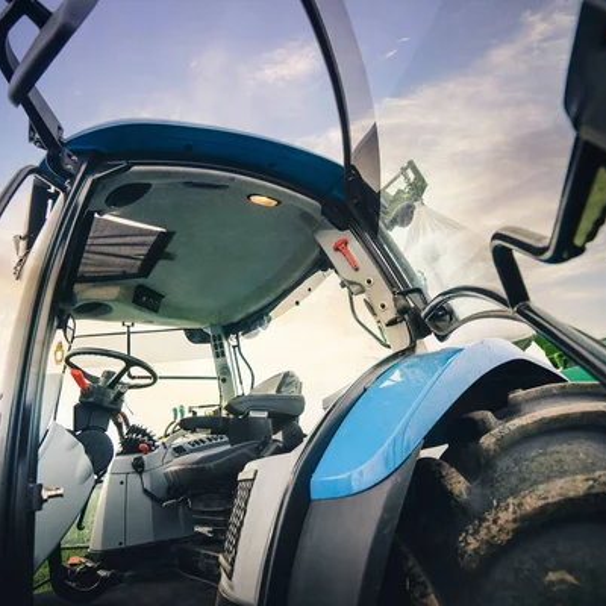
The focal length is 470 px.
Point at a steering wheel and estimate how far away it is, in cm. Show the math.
Position in the image: (120, 374)
Edge pixels: (67, 355), (156, 377)
Span in pixels = sqrt((156 - 67)**2 + (377 - 355)**2) = 92 px
Real span ~ 45.3 cm
Depth = focal length * real span / span in pixels = 470 * 45.3 / 92 = 231.4 cm
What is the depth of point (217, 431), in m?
2.385
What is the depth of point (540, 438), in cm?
85.7
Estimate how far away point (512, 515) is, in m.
0.799
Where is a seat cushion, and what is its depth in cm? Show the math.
Position in the image: (209, 467)
Edge pixels: (167, 481), (261, 449)
Span in pixels = sqrt((261 - 167)**2 + (481 - 449)**2) = 99 px
Real span ~ 41.6 cm
Depth = focal length * real span / span in pixels = 470 * 41.6 / 99 = 197.5 cm
